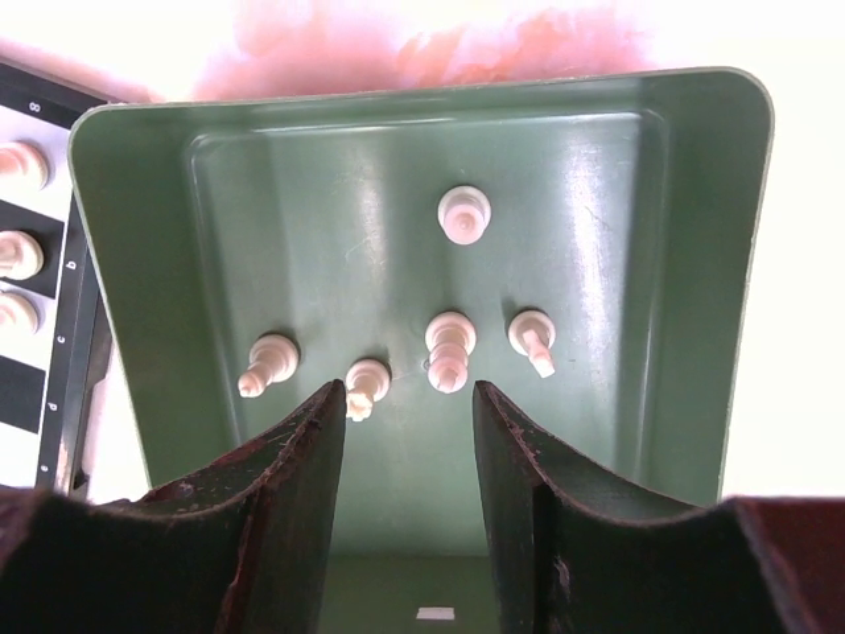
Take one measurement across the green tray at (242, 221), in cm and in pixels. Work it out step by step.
Physical size: about 18.0 cm
Edges: (118, 340), (743, 303)
Apparent size = sqrt((743 - 118)^2 + (340 - 303)^2) = 626 px
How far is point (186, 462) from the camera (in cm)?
18.9
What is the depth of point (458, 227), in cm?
15.6
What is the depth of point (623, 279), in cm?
19.5
